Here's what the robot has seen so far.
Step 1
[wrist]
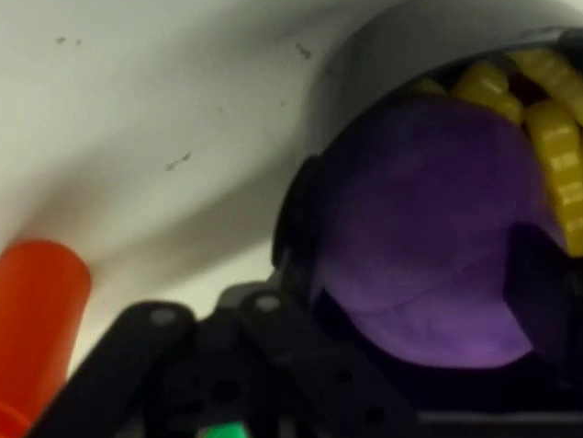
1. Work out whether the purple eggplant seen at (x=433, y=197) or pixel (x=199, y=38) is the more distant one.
pixel (x=199, y=38)
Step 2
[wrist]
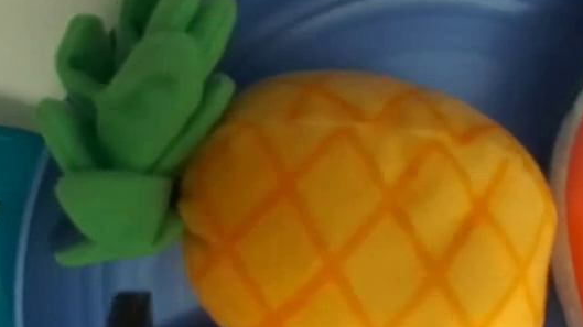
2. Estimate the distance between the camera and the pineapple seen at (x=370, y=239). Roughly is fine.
about 18 cm
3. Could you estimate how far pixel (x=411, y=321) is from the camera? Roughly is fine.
about 18 cm
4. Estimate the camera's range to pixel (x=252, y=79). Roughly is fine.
about 23 cm
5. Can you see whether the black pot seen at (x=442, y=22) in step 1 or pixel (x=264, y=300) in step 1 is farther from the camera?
the black pot seen at (x=442, y=22) in step 1
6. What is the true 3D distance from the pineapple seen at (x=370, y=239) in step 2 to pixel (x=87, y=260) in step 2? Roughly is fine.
about 8 cm
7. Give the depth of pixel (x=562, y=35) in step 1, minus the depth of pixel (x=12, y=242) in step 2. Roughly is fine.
-10 cm
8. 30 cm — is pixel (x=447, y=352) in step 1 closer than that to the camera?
yes
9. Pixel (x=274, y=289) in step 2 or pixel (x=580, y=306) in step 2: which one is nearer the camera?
pixel (x=274, y=289) in step 2
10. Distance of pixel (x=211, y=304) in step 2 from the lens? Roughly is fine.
about 19 cm
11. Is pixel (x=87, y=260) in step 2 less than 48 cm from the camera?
yes
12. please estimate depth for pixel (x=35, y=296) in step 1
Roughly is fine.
about 21 cm
